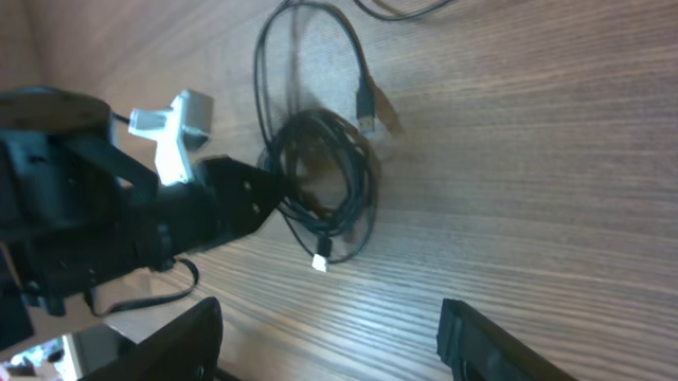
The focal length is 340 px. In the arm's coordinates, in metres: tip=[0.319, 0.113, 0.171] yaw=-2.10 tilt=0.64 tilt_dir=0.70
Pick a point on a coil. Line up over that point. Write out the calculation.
Coil: at (322, 181)
Where the gripper would land: (487, 192)
Offset right in the image ~ -0.147 m
Offset up in the image ~ -0.010 m, after correcting for the viewing angle (in raw pixels, the point is above the landing spot)
Image right, in the arm's axes = (cos(yaw), sin(yaw)) = (cos(-2.10), sin(-2.10)) = (-0.505, -0.863)
Image up, in the arm's axes = (-sin(yaw), cos(yaw)) = (0.863, -0.505)
Move = offset right * image right + offset up * image up = -0.147 * (-0.505, -0.863) + (-0.010) * (0.863, -0.505) = (0.066, 0.132) m
Target = tip + move = (0.319, 0.113) + (0.066, 0.132) = (0.385, 0.245) m
Length of the move = sqrt(0.066**2 + 0.132**2) = 0.148 m
Already lined up (within 0.02 m)? 0.148 >= 0.02, so no
